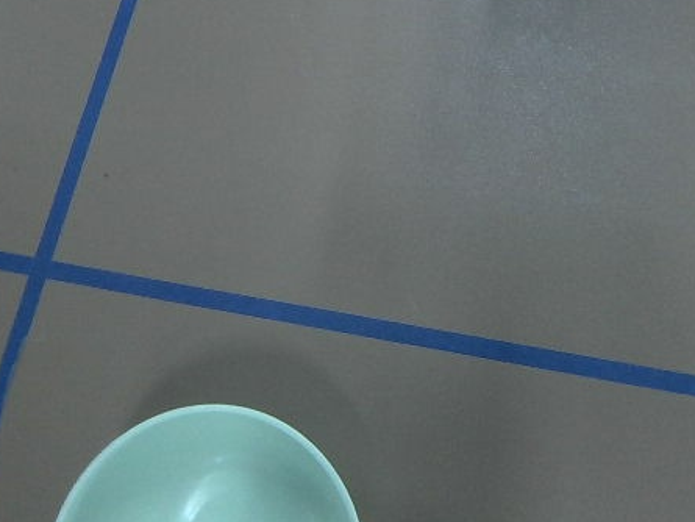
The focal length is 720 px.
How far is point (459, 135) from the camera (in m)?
0.398
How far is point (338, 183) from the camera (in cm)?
39.5
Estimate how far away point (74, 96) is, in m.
0.417
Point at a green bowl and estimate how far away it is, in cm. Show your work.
Location: (213, 489)
Opposite edges: (72, 490), (345, 490)
Size in the image = 345 - 72 = 273 px
Physical size: about 12.0 cm
Distance = focal length * physical size / size in the image = 720 * 12.0 / 273 = 31.6 cm
